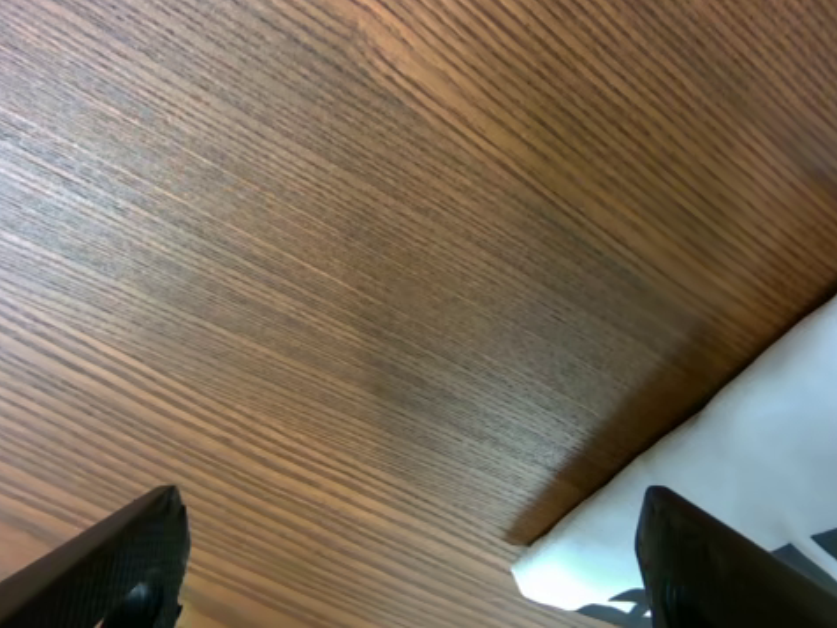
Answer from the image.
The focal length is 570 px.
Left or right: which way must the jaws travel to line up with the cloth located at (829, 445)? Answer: Right for the cloth.
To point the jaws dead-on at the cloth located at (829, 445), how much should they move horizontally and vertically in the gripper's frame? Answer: Go 0.135 metres right and 0.049 metres down.
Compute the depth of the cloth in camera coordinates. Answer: Roughly 0.186 metres from the viewpoint.
